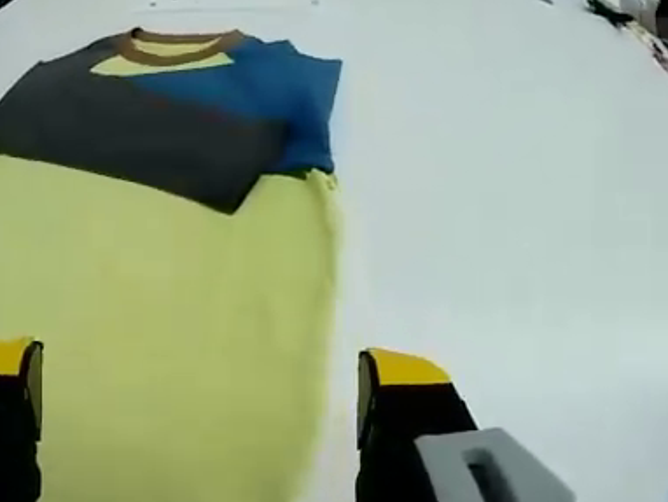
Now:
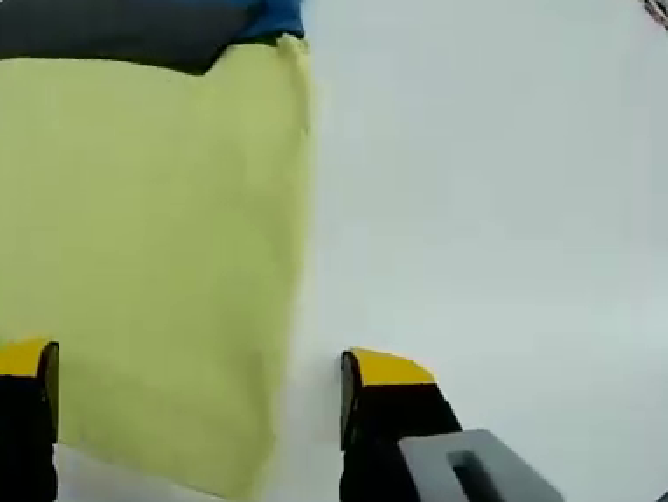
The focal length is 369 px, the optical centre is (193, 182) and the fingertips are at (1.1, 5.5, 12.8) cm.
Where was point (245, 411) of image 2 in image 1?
out of view
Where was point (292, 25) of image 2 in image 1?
[322, 159]
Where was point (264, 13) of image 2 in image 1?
[293, 138]
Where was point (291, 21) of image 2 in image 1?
[320, 154]
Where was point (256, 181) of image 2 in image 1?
[283, 344]
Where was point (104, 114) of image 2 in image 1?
[132, 253]
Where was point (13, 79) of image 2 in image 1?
[32, 185]
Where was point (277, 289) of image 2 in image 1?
[298, 433]
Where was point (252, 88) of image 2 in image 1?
[281, 234]
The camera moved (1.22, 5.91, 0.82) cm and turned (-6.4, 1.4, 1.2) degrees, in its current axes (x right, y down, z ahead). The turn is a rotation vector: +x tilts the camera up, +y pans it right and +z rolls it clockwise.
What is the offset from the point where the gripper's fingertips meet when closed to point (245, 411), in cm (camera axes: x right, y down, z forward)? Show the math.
In image 1: out of view, so can't triangulate
Depth by eye ≈ 11.1 cm
Right of the camera ≈ 1.8 cm
Down from the camera ≈ 8.0 cm
From the fingertips = (right, down, depth) - fingertips = (1.8, 8.0, 11.1) - (1.1, 5.5, 12.8) = (0.7, 2.5, -1.7) cm
Between the fingers? no
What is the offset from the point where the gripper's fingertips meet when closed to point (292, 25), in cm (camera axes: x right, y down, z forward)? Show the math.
In image 1: (322, 159)
Lens distortion: too large to triangulate
Depth by eye ≈ 22.2 cm
Right of the camera ≈ 6.6 cm
Down from the camera ≈ -10.4 cm
From the fingertips = (right, down, depth) - fingertips = (6.6, -10.4, 22.2) - (1.1, 5.5, 12.8) = (5.5, -15.9, 9.4) cm
Between the fingers? no
